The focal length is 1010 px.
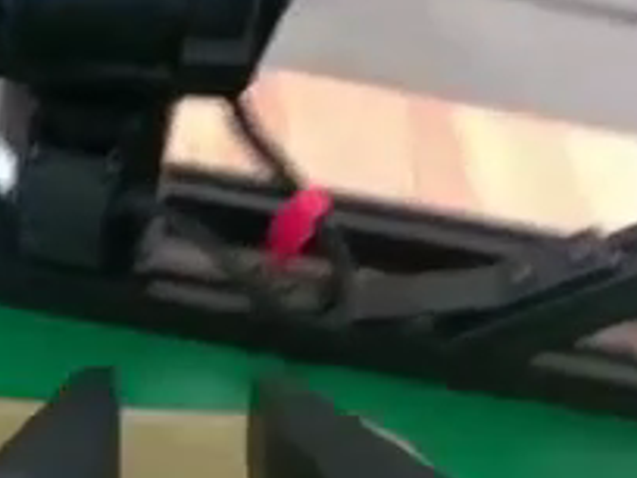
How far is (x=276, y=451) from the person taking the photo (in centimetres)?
9.0

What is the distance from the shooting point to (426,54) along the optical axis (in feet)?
7.459

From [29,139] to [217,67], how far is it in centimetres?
6.6

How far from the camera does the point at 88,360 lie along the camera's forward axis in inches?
12.25

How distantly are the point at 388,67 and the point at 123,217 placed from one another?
6.354 feet

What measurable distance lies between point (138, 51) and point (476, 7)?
2335 millimetres

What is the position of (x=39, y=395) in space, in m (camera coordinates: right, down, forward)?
(-0.085, 0.047, 0.297)

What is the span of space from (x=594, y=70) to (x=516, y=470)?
2.195m

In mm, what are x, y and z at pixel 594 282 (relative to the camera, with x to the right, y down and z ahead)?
(82, 13, 337)

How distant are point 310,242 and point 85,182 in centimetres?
8.7

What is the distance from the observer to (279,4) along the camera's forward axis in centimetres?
26.1

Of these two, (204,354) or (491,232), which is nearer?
(204,354)

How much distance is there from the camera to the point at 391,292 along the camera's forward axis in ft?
1.118

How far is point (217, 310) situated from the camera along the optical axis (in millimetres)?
324

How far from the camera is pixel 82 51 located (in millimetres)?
248

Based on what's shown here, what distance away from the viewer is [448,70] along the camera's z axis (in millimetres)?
2253

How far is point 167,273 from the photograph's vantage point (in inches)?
12.83

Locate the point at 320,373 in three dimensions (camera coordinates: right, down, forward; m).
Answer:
(-0.001, 0.044, 0.337)

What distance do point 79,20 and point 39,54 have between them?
0.014m
